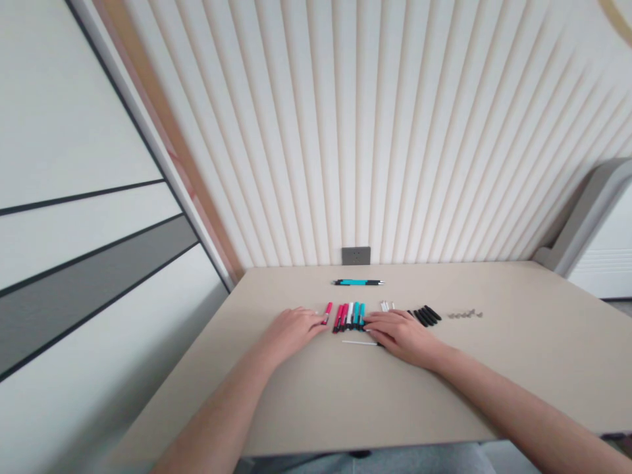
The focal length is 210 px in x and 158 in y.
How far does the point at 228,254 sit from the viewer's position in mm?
675

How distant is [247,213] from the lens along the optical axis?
0.574 meters

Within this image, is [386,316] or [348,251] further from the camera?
[348,251]

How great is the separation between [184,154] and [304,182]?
0.256 meters

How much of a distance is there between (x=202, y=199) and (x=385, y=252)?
52.4cm

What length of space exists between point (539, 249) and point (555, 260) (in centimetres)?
6.6

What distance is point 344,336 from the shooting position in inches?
16.26

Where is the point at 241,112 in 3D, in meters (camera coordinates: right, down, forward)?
(-0.139, -0.316, 0.423)

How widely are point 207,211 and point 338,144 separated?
389 mm

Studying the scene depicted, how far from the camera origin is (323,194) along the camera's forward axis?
521 mm

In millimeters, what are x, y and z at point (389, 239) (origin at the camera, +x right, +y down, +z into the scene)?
(220, 12, 593)

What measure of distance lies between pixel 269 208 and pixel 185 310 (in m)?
0.373

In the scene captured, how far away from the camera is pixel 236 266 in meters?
0.717

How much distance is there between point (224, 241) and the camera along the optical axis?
0.643m

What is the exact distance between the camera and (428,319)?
0.418 meters

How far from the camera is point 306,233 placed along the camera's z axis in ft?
1.977

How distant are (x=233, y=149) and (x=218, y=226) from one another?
0.265 metres

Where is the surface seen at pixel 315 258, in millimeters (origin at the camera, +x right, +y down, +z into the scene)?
(3, 87, 659)

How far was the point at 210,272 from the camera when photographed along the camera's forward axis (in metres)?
0.802
